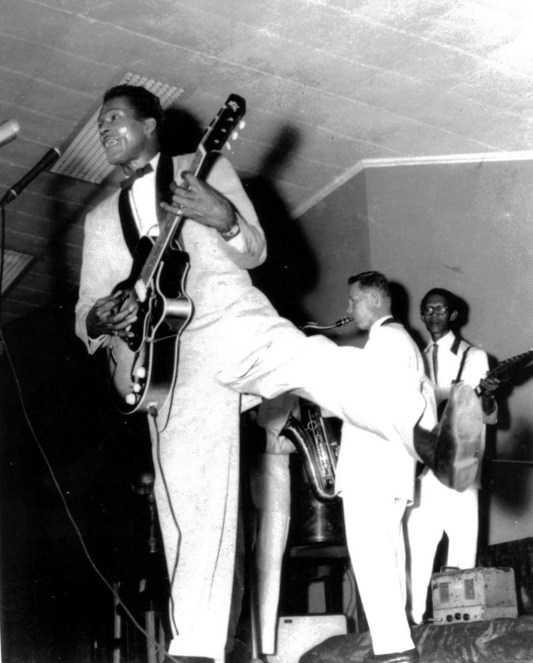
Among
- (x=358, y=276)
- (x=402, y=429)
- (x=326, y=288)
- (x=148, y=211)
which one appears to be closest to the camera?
(x=402, y=429)

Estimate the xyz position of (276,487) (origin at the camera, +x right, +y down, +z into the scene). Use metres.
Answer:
(0.05, 0.81, 4.45)

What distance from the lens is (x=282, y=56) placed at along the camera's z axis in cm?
520

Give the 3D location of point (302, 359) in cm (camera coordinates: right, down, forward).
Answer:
(12, 9, 277)

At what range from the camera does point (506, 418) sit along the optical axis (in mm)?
5668

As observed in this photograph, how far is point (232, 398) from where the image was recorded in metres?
2.94

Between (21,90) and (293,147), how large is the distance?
6.54ft

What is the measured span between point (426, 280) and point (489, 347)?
2.27 feet

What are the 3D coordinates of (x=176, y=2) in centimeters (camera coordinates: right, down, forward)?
(-50, -180, 468)

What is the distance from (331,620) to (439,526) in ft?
2.85

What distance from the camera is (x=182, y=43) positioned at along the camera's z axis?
5.11m

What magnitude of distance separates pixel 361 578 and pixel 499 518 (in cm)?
229

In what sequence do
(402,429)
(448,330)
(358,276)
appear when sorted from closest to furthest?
1. (402,429)
2. (358,276)
3. (448,330)

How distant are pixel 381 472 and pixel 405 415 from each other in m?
1.31

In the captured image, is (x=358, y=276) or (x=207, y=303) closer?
(x=207, y=303)

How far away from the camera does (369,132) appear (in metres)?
6.06

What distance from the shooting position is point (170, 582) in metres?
2.79

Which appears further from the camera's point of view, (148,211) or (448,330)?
(448,330)

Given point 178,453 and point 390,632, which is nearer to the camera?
point 178,453

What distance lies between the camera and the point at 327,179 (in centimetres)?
684

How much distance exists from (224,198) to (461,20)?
8.21 feet

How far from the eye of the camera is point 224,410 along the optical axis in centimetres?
290

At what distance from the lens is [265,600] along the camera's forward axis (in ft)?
13.6
